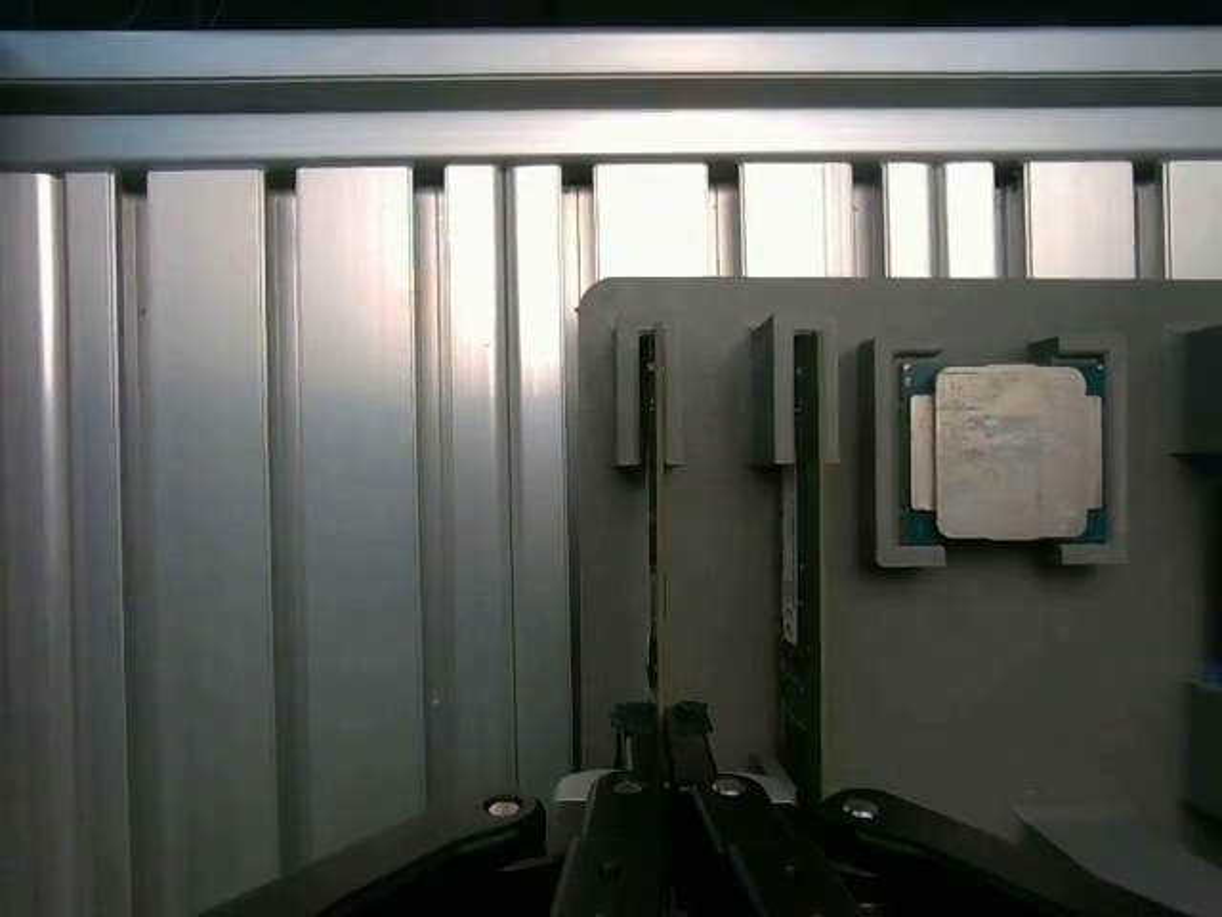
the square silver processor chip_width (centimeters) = 4
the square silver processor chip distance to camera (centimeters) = 18
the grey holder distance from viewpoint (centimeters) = 20
